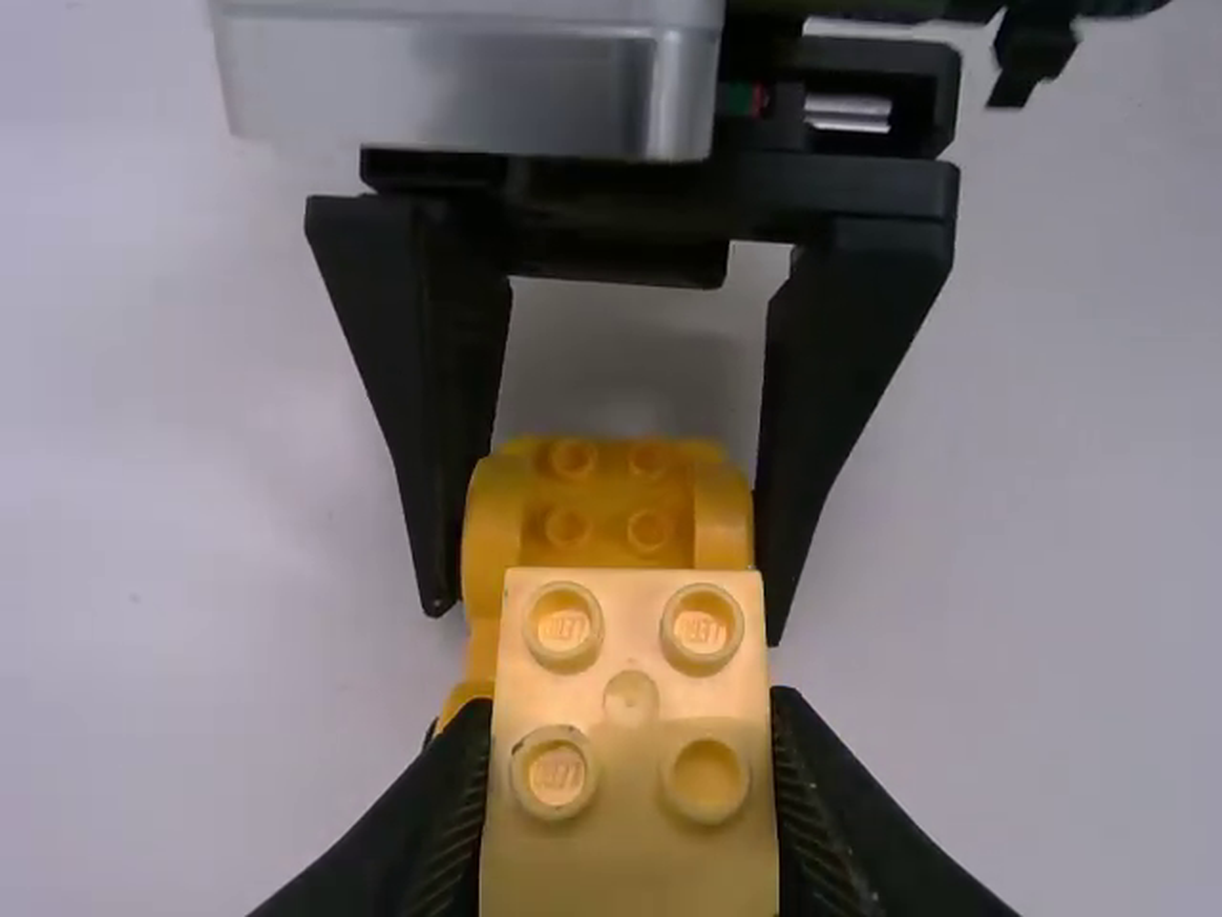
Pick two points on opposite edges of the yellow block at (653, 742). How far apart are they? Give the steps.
True size ≈ 3.1 cm
Edges: (493, 742), (770, 742)
Size in pixels = 770 - 493 = 277 px
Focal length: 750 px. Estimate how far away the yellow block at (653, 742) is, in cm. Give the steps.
Depth = focal length × true size / size in pixels = 750 × 3.1 / 277 = 8.4 cm
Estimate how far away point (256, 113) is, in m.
0.084
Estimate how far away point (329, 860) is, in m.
0.057
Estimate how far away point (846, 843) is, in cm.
5.9
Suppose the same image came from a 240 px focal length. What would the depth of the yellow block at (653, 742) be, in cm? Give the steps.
Depth = focal length × true size / size in pixels = 240 × 3.1 / 277 = 2.7 cm
